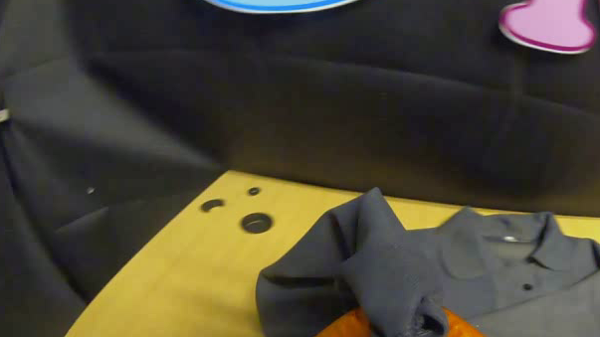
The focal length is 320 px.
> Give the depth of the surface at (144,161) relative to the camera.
Relative to the camera, the surface at (144,161) sits at a depth of 607 mm.
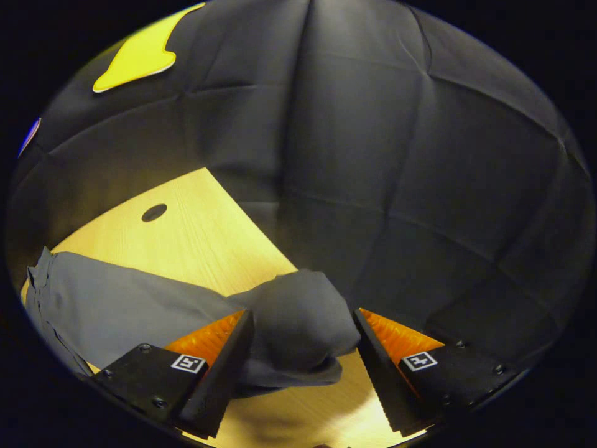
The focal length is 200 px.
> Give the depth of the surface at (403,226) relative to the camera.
Relative to the camera, the surface at (403,226) sits at a depth of 388 mm.
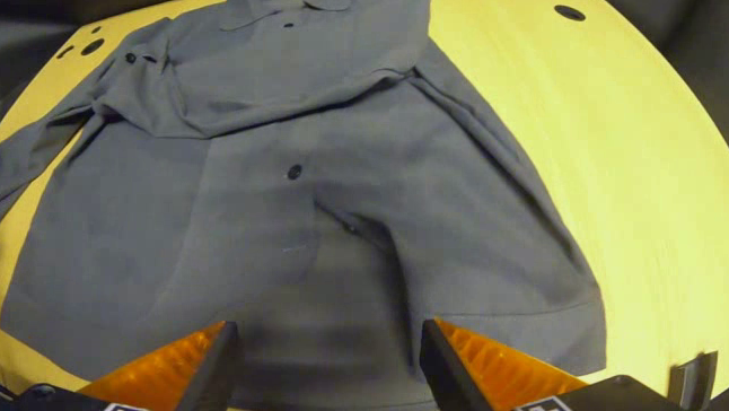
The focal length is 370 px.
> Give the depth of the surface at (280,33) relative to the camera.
Relative to the camera, the surface at (280,33) sits at a depth of 407 mm.
